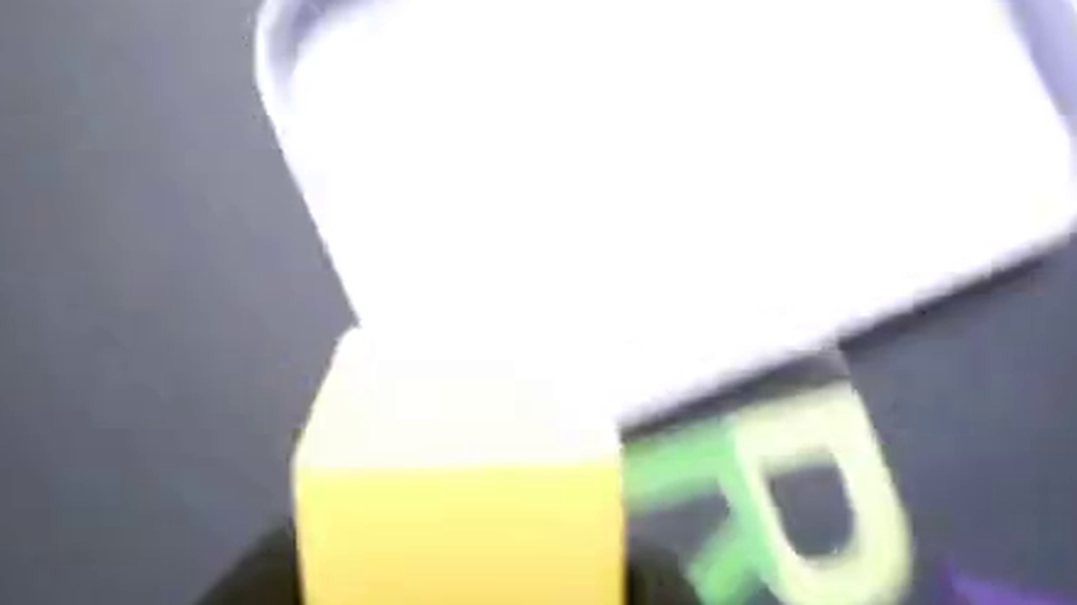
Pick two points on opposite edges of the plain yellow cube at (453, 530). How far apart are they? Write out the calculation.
True span ≈ 3.4 cm
Edges: (298, 534), (623, 526)
Apparent span = √((623 − 298)² + (534 − 526)²) = 325 px
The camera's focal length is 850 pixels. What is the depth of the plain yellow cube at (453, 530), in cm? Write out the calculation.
Distance from the camera = focal length × true span / apparent span = 850 × 3.4 / 325 = 8.9 cm
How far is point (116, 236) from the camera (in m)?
0.164
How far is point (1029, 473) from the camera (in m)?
0.150
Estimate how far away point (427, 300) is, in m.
0.156
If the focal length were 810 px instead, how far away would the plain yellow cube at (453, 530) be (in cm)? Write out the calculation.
Distance from the camera = focal length × true span / apparent span = 810 × 3.4 / 325 = 8.5 cm
